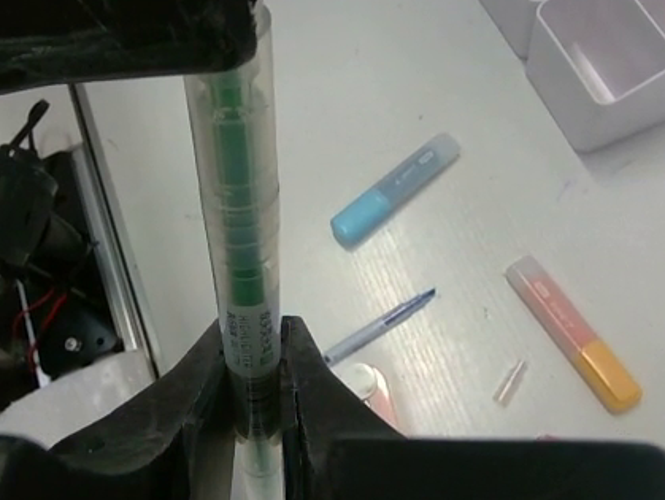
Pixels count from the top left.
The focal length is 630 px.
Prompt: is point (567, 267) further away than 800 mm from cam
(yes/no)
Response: no

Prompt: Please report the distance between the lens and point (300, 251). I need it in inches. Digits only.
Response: 19.4

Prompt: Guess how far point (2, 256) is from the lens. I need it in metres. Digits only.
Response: 0.395

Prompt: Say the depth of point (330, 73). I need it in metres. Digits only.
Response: 0.545

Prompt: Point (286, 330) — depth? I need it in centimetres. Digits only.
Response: 12.9

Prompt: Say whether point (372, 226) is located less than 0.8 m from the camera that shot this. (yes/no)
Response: yes

